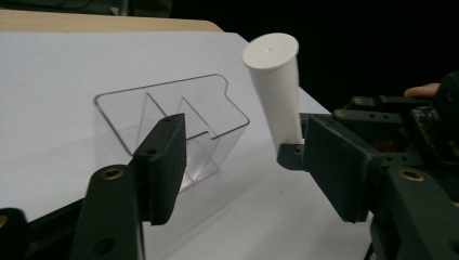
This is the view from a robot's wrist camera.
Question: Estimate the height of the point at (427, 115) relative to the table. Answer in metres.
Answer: Approx. 0.181 m

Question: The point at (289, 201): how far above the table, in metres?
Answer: Approx. 0.000 m

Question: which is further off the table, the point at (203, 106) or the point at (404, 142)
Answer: The point at (404, 142)

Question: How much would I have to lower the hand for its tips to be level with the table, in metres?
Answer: Approx. 0.158 m

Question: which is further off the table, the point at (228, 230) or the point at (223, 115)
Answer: The point at (223, 115)

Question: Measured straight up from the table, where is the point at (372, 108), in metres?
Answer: Approx. 0.161 m

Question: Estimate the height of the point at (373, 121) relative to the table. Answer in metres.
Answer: Approx. 0.161 m

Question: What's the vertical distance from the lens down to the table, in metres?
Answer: Approx. 0.229 m

